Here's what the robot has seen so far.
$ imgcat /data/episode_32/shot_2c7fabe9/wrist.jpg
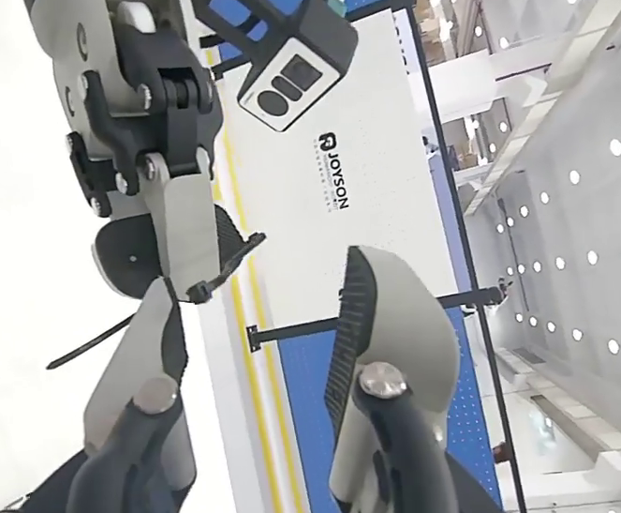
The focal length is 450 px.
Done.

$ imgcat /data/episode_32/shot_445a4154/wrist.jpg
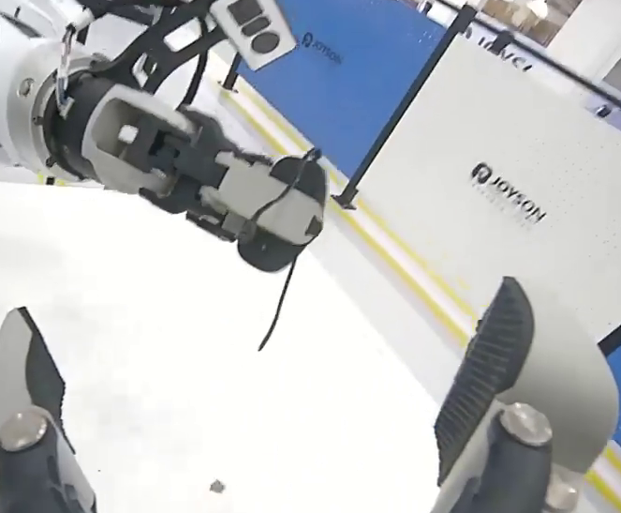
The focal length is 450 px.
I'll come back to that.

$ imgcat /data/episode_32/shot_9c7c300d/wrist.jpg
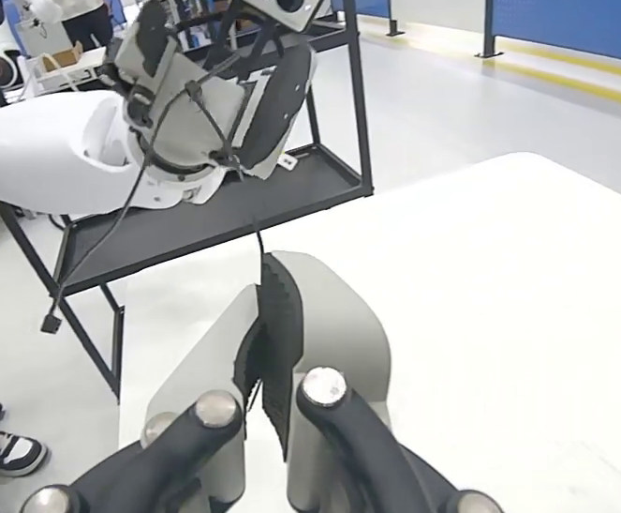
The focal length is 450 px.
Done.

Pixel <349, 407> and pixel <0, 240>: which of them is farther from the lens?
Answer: pixel <0, 240>
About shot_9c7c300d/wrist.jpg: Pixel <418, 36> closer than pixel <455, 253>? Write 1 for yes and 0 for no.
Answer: 0
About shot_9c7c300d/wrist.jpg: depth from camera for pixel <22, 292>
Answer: approx. 1.51 m
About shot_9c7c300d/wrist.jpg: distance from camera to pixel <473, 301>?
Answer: approx. 0.44 m
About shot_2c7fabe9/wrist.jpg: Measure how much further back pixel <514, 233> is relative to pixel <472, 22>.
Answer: approx. 0.81 m
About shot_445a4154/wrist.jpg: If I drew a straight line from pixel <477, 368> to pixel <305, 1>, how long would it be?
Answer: approx. 2.29 m
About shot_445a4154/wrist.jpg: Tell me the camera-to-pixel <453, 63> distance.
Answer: approx. 1.69 m
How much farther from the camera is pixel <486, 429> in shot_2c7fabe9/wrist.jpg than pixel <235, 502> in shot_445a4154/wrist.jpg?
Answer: 1.24 m
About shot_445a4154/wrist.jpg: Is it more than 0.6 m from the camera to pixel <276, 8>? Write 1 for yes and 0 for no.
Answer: 0
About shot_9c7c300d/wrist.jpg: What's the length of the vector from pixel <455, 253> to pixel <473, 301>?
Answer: approx. 0.07 m
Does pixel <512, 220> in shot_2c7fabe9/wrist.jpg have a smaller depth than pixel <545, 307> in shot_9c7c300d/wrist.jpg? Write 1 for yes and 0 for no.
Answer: 0
